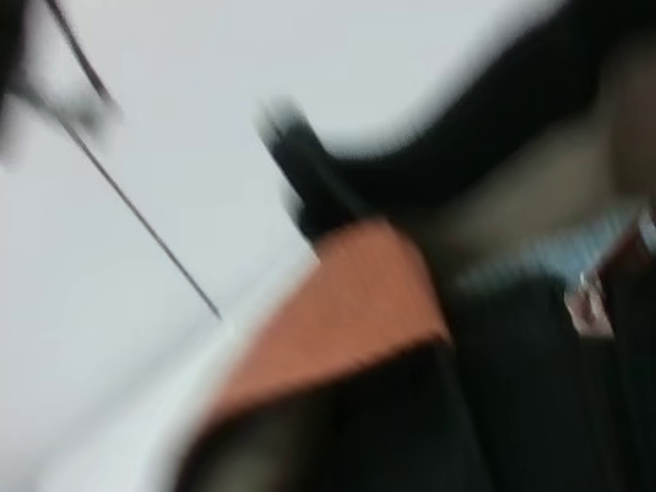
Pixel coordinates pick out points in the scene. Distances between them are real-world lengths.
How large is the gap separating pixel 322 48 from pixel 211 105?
0.101 m

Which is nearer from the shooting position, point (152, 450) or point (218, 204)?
point (152, 450)

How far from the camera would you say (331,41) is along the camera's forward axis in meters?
0.867

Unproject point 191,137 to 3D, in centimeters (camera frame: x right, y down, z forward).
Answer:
(-10.6, -8.5, 84.5)

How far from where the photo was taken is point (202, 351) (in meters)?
0.826

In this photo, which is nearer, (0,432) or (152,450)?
(152,450)

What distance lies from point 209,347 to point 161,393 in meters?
0.054

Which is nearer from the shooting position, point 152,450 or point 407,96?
point 152,450

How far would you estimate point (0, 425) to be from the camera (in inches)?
33.05

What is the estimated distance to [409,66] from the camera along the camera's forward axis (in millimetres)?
896

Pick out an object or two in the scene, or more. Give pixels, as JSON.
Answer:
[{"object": "zipper", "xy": [594, 301]}]

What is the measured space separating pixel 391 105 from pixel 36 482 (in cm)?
41.3

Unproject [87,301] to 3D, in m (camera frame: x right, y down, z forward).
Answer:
(-0.188, 0.044, 0.842)

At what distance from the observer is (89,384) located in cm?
85.0

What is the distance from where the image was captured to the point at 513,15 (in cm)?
91.3

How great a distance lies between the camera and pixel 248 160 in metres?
0.867

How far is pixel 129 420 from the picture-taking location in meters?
0.788

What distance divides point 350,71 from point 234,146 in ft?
0.374
